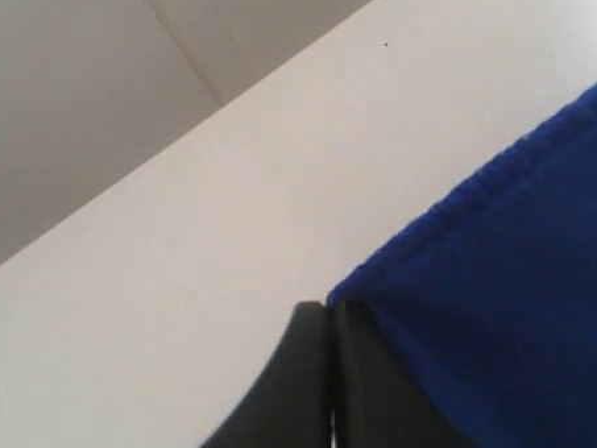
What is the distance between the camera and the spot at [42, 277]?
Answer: 15.2 inches
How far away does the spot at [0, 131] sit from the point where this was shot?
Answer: 16.5 inches
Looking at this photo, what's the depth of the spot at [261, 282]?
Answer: 13.1 inches
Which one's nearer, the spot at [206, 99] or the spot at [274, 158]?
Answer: the spot at [274, 158]
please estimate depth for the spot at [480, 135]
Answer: 13.1 inches
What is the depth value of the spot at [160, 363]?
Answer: 13.0 inches
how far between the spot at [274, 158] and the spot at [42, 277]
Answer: 5.9 inches
